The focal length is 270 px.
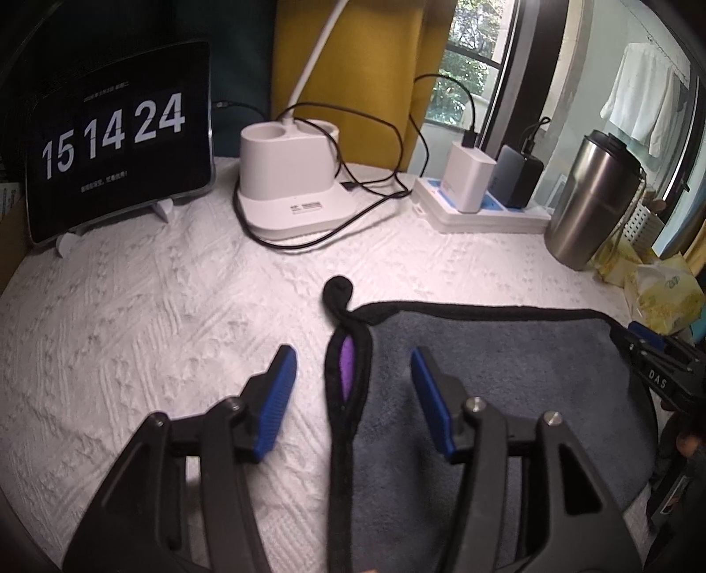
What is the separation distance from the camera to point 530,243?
27.1cm

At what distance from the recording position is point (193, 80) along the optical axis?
17.5cm

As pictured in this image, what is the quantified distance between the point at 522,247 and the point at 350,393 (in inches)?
10.15

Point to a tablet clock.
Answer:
[115,140]

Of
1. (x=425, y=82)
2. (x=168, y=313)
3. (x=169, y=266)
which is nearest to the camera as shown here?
(x=168, y=313)

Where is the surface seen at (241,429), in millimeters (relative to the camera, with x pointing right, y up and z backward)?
(-33, -44, -70)

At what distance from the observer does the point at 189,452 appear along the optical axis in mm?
62

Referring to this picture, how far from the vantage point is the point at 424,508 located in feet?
0.286

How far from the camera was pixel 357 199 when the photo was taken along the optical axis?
266 millimetres

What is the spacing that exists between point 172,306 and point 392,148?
25.5 centimetres

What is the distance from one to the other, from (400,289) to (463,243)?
10.0 cm

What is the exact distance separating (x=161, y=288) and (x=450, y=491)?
0.215 meters

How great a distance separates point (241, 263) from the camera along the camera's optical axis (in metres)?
0.185

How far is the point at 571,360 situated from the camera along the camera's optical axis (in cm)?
15.1

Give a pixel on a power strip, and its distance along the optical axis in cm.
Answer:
(481, 211), 24.6 cm

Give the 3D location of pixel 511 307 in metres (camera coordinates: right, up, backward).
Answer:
(0.125, -0.018, -0.183)

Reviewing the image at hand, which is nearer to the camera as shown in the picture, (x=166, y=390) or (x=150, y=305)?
(x=166, y=390)

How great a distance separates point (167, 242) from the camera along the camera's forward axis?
188 mm

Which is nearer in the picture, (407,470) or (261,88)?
(407,470)

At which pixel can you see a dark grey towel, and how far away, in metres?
(494,384), 0.136 metres
